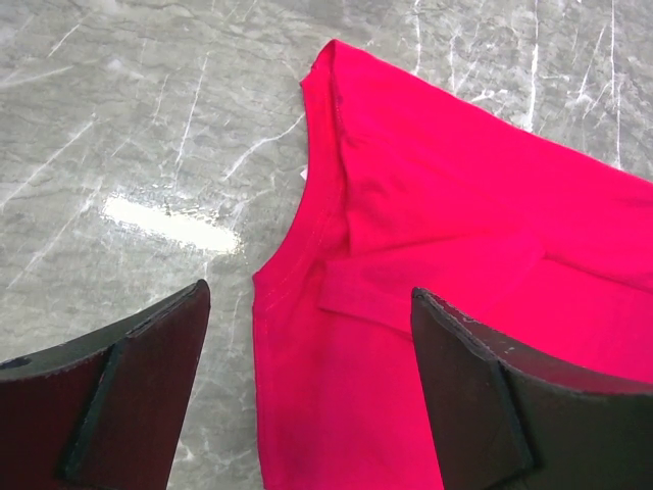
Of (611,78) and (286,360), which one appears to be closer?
(286,360)

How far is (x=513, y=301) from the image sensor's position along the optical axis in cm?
34.1

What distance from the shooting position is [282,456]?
27.5 centimetres

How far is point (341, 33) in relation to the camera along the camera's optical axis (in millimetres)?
326

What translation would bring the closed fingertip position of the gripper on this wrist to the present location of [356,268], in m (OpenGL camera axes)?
(0.029, 0.002, -0.147)

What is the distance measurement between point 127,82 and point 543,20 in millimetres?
387

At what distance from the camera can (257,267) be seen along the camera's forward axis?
0.287 m

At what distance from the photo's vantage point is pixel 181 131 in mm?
282

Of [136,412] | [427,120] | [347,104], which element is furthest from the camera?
[427,120]

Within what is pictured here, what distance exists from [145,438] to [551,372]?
0.094 metres

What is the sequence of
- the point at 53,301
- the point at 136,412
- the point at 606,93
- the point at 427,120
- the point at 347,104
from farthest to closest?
the point at 606,93
the point at 427,120
the point at 347,104
the point at 53,301
the point at 136,412

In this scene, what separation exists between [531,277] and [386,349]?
0.151 meters

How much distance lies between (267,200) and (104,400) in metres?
0.224

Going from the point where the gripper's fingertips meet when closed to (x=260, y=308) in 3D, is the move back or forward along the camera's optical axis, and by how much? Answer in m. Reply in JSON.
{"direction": "forward", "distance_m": 0.130}

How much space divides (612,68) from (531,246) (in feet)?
0.752

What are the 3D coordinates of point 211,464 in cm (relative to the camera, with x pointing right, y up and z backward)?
(-7.6, -14.5, -26.5)

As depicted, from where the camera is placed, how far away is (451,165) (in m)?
0.335

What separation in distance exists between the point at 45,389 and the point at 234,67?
0.283 meters

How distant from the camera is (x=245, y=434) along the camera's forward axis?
0.273 metres

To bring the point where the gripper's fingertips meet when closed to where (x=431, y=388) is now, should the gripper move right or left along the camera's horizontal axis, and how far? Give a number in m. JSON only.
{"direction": "right", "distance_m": 0.039}

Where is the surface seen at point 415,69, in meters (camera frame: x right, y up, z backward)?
(0.078, 0.153, -0.343)

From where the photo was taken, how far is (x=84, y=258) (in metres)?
0.257

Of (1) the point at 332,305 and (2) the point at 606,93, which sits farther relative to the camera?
(2) the point at 606,93

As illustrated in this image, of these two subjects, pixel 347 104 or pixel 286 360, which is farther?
pixel 347 104

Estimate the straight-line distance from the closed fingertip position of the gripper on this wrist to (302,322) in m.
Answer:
0.142

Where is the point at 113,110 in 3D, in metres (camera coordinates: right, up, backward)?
(-0.145, 0.094, -0.271)

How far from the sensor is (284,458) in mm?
275
